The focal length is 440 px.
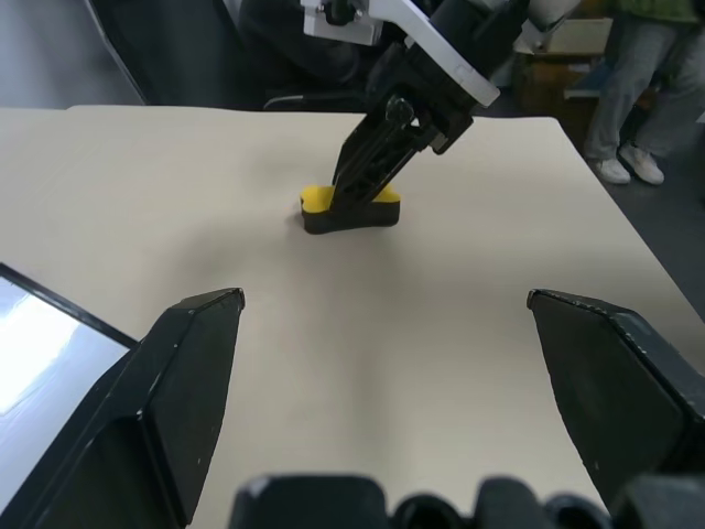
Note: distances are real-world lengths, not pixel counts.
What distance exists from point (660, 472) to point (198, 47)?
0.97 m

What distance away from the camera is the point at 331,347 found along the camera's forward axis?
0.25 meters

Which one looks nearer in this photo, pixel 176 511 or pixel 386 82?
pixel 176 511

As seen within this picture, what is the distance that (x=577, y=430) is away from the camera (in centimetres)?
8.1

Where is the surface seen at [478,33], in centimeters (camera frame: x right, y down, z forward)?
(6.0, -11.1, 20.4)

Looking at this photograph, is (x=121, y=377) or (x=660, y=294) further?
(x=660, y=294)

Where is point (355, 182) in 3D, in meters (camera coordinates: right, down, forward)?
(0.002, -0.054, 0.282)

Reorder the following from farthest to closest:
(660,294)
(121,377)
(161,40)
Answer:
(161,40), (660,294), (121,377)

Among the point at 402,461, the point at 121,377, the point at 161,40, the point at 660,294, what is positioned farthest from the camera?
the point at 161,40

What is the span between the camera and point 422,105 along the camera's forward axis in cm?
23.2

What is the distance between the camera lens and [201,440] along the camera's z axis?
7.3 cm

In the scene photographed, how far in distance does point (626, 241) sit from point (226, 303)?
0.33 metres

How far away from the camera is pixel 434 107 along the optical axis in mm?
232

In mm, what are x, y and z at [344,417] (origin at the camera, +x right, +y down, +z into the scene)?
(-4, 76, 218)

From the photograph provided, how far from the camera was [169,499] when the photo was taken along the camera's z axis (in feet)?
0.21

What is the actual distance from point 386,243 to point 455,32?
5.95 inches

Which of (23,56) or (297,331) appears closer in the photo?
(297,331)

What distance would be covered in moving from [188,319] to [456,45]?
19.2 centimetres

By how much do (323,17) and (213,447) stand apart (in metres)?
0.21

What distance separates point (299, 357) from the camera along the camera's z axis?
0.808 feet

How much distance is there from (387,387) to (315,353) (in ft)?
0.15

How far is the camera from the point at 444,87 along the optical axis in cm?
22.2

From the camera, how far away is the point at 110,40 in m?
0.79
